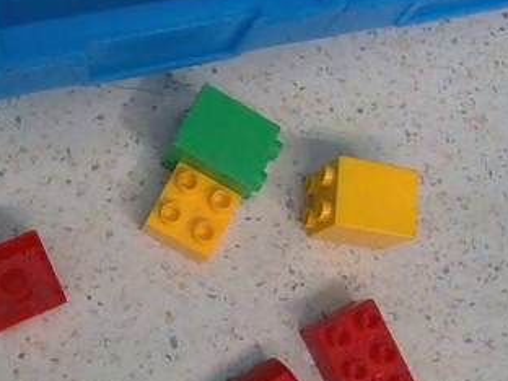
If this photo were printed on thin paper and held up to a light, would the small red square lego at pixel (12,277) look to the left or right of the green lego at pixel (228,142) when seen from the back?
right
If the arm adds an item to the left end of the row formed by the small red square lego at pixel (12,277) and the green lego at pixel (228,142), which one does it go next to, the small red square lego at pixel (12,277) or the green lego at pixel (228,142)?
the small red square lego
